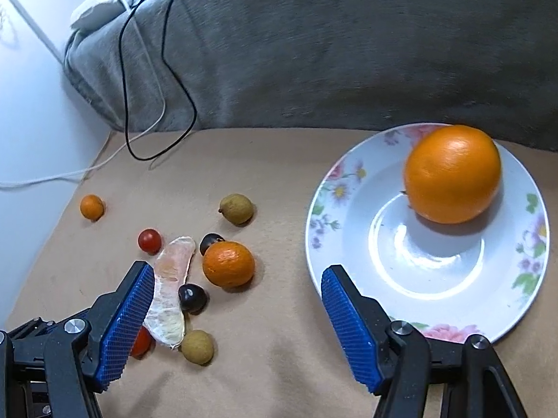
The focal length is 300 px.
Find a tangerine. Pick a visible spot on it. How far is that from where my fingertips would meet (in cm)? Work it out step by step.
Where the fingertips would meet: pixel (238, 273), depth: about 12.9 cm
Tangerine: pixel (227, 262), depth: about 21.1 cm
Forward = object depth - fingertip depth = 21.1 - 12.9 = 8.2 cm
Right of the fingertips: about -0.7 cm
Down from the fingertips: about 1.5 cm
Total distance = sqrt(forward^2 + right^2 + down^2) = sqrt(8.2^2 + (-0.7)^2 + 1.5^2) = 8.4 cm
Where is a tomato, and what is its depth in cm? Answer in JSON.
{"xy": [150, 240], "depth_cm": 29.4}
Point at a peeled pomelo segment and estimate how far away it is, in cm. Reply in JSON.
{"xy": [166, 322], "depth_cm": 22.0}
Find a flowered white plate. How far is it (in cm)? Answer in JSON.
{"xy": [457, 281], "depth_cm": 14.7}
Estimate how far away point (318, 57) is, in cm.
22.5
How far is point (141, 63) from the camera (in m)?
0.333
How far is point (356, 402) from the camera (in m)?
0.137
